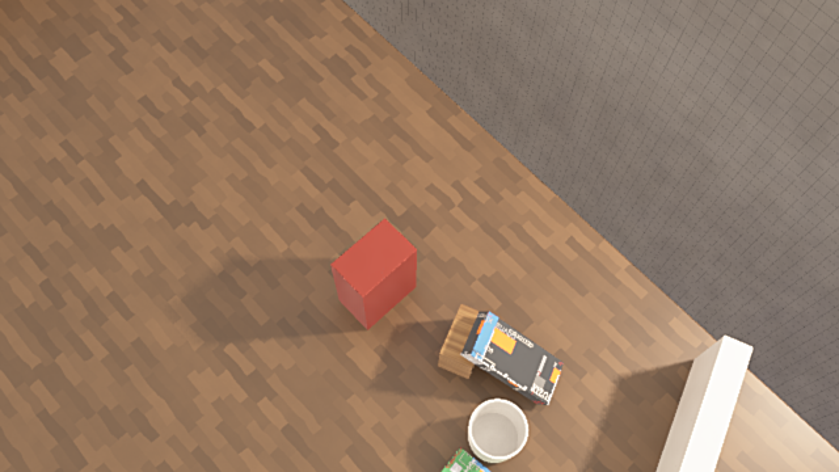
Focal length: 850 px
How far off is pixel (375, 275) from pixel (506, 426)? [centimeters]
~23.9 centimeters.

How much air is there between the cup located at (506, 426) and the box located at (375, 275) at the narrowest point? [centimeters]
~16.1 centimeters.

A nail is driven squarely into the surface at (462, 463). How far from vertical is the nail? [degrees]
~0°.

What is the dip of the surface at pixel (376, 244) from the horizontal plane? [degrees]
~0°.

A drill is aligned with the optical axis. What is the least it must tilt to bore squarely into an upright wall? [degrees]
~68°.

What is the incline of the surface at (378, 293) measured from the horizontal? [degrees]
~89°.

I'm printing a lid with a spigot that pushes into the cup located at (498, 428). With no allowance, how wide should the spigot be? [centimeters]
~6.0 centimeters.

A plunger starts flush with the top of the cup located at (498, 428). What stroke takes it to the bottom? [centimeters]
~5.3 centimeters.

